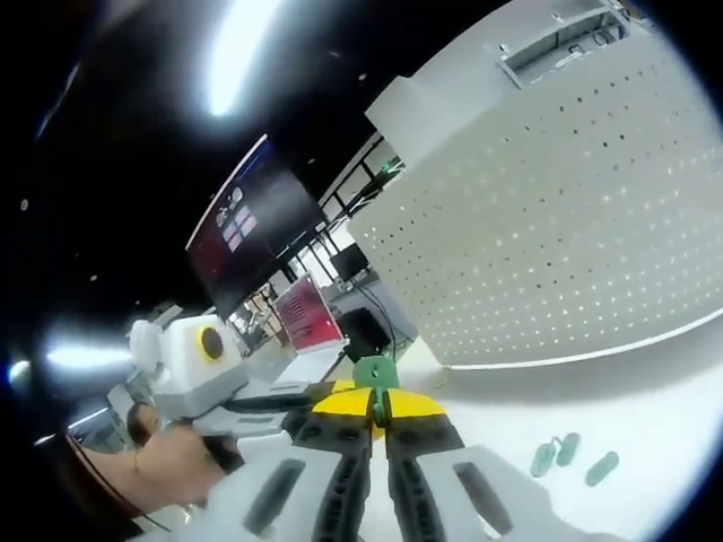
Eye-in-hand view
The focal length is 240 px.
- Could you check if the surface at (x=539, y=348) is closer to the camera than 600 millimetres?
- yes
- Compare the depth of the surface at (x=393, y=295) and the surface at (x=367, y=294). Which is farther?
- the surface at (x=367, y=294)
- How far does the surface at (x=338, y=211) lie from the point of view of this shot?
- around 5056 millimetres
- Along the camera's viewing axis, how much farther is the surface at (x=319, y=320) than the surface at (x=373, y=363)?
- around 617 millimetres
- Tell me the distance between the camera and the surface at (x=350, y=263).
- around 2913 millimetres
